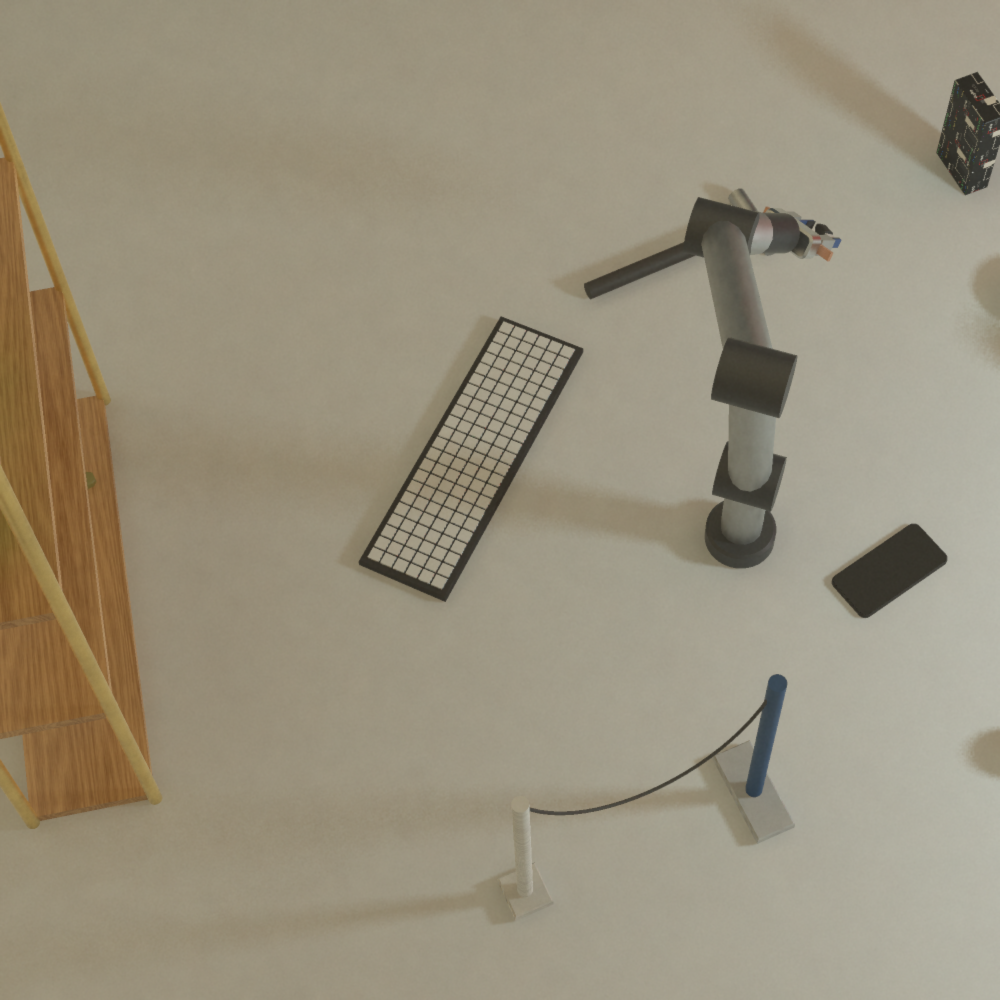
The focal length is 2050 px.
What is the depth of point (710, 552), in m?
2.736
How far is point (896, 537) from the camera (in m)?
2.738
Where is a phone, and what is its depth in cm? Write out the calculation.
Pixel: (889, 570)
Edges: (874, 548), (904, 592)
Span in pixels = sqrt((904 - 874)^2 + (592 - 548)^2) = 53 px
Real span ≈ 7.3 cm
Distance = focal length * real span / span in pixels = 2050 * 7.3 / 53 = 282.4 cm
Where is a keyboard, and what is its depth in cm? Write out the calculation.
Pixel: (471, 459)
Edges: (431, 435), (512, 479)
Span in pixels = sqrt((512 - 431)^2 + (479 - 435)^2) = 92 px
Real span ≈ 13.0 cm
Distance = focal length * real span / span in pixels = 2050 * 13.0 / 92 = 289.7 cm
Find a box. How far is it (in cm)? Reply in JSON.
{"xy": [970, 133], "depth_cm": 292.4}
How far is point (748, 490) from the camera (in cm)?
257.0
